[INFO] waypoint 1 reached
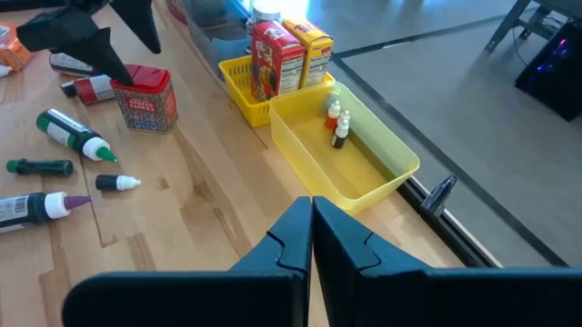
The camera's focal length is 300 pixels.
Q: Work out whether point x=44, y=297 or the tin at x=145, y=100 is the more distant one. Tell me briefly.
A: The tin at x=145, y=100 is further.
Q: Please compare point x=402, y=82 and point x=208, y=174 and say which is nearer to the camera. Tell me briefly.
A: Point x=208, y=174, I think.
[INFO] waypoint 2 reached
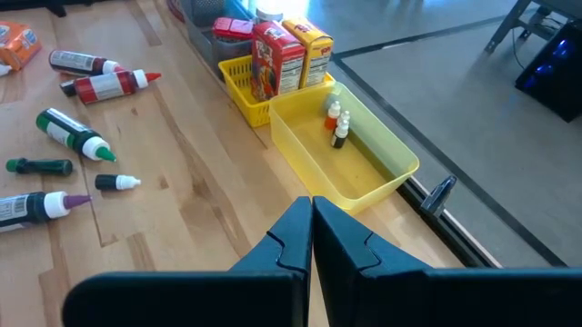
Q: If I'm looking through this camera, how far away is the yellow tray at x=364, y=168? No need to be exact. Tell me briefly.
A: 43 cm from the camera.
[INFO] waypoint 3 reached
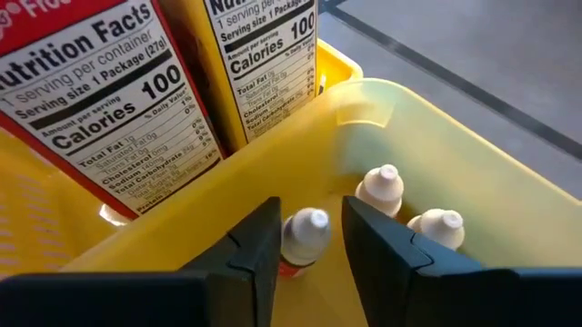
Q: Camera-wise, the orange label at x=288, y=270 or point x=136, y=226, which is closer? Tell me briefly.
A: Point x=136, y=226, by the look of it.
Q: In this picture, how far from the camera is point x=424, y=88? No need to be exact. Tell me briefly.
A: I'd say 132 cm.
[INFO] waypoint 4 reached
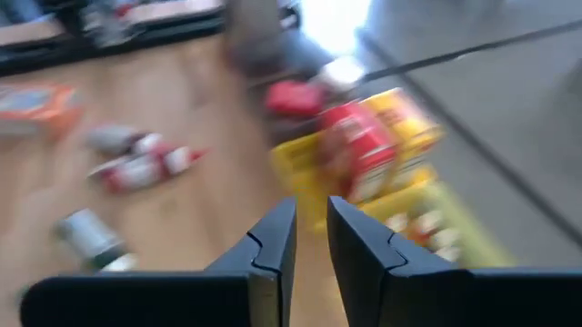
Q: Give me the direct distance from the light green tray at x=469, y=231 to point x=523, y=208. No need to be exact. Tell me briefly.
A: That's roughly 136 cm.
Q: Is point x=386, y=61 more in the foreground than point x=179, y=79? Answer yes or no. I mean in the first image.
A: no
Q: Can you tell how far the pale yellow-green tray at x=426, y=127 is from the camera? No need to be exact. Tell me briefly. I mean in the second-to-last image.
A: 10 cm, roughly.
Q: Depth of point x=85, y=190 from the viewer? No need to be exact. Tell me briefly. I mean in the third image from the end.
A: Close to 35 cm.
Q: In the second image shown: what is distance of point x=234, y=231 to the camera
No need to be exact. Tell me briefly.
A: About 35 cm.
